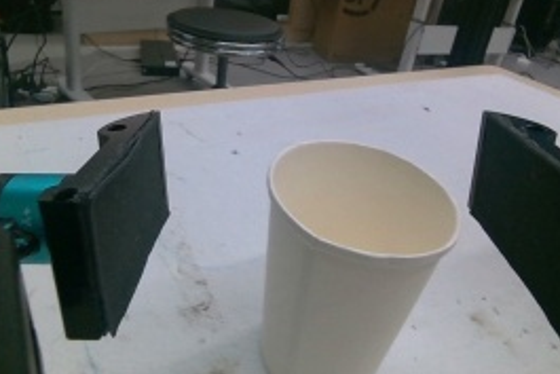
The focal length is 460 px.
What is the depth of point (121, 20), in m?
1.797
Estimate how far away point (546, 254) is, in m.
0.083
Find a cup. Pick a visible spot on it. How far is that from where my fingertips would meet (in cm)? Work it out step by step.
Where the fingertips would meet: pixel (318, 167), depth ≈ 11.4 cm
Cup: pixel (358, 269), depth ≈ 14.4 cm
Forward = object depth - fingertip depth = 14.4 - 11.4 = 3.0 cm
Right of the fingertips ≈ 1.5 cm
Down from the fingertips ≈ 3.4 cm
Total distance = √(forward² + right² + down²) = √(3.0² + 1.5² + 3.4²) = 4.8 cm
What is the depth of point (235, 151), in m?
0.372
